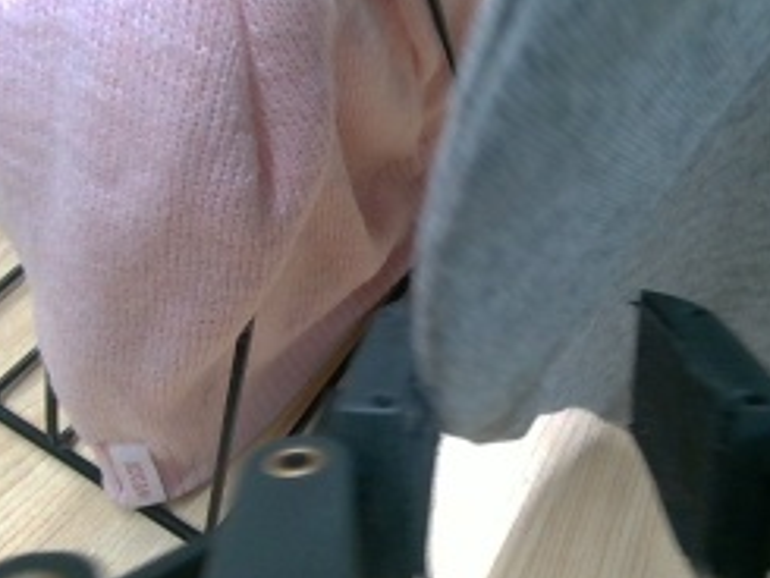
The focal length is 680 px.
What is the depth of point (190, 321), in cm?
14.4
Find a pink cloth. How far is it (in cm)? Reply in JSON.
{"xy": [187, 86], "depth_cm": 11.1}
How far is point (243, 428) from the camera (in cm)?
22.3
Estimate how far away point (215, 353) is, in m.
0.155
